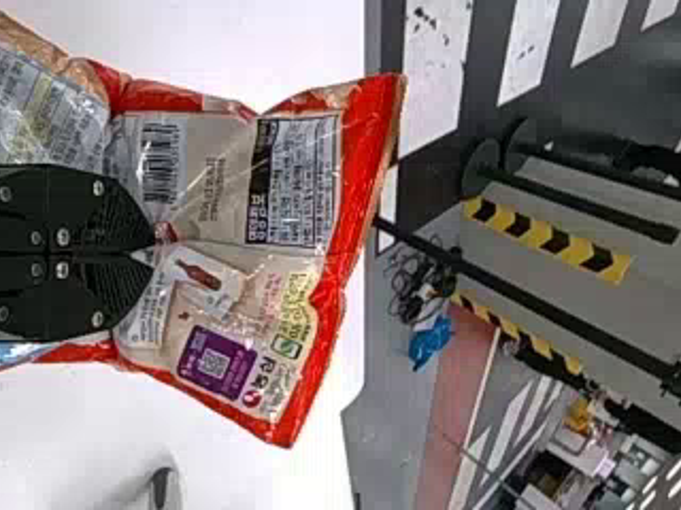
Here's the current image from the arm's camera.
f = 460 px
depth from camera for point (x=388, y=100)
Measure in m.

About 0.183 m from the camera.

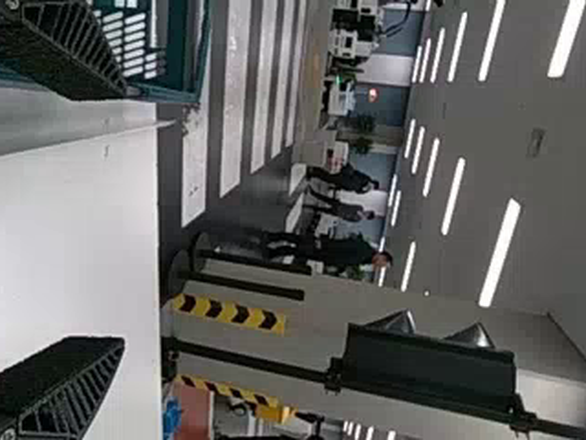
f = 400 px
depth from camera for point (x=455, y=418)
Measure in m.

About 2.589 m from the camera.

